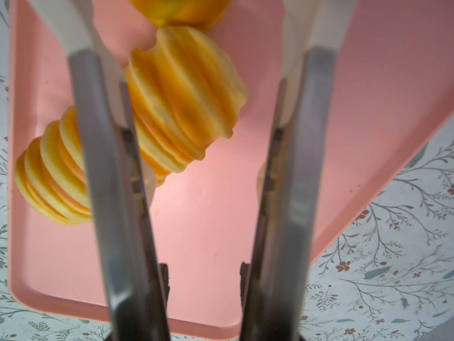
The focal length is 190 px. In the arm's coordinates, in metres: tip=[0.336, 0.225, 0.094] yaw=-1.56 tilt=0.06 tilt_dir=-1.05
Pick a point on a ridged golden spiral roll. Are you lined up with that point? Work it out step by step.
Ridged golden spiral roll: pixel (193, 88)
Spot straight below the gripper: (198, 190)
Error right in the picture ≈ -0.002 m
Error up in the picture ≈ 0.078 m
Picture right, in the arm's axes = (cos(yaw), sin(yaw)) = (cos(-1.56), sin(-1.56)) = (0.011, -1.000)
Picture up, in the arm's axes = (-sin(yaw), cos(yaw)) = (1.000, 0.011)
Move = error right * picture right + error up * picture up = -0.002 * (0.011, -1.000) + 0.078 * (1.000, 0.011) = (0.078, 0.003) m
New position = tip + move = (0.336, 0.225) + (0.078, 0.003) = (0.414, 0.228) m
Distance to move = sqrt(0.078^2 + 0.003^2) = 0.078 m
Lined up (within 0.02 m)? 0.078 >= 0.02, so no
